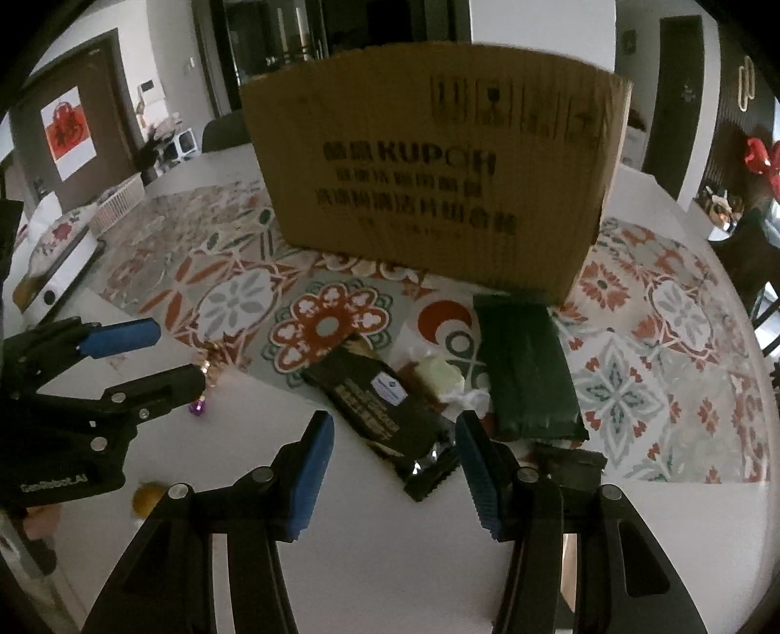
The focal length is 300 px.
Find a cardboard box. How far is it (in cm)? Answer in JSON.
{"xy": [464, 161], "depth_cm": 13.1}
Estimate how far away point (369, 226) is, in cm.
19.3
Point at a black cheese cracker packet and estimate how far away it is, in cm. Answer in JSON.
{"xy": [396, 421], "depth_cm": 13.4}
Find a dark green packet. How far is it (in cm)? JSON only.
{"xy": [532, 388], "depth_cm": 13.8}
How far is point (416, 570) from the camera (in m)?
0.098
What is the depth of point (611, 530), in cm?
4.5
